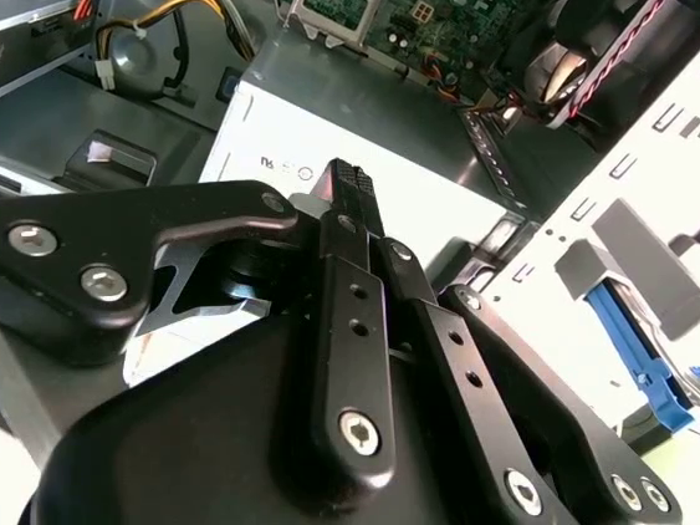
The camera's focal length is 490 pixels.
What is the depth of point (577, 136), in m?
0.22
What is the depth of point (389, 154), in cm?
20.9
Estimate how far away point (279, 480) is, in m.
0.06
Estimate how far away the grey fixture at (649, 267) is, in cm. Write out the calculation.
True span ~ 3.0 cm
Edge pixels: (632, 281), (671, 251)
Apparent span = sqrt((671 - 632)**2 + (281 - 251)**2) = 49 px
Depth = focal length * true span / apparent span = 490 * 3.0 / 49 = 30.0 cm
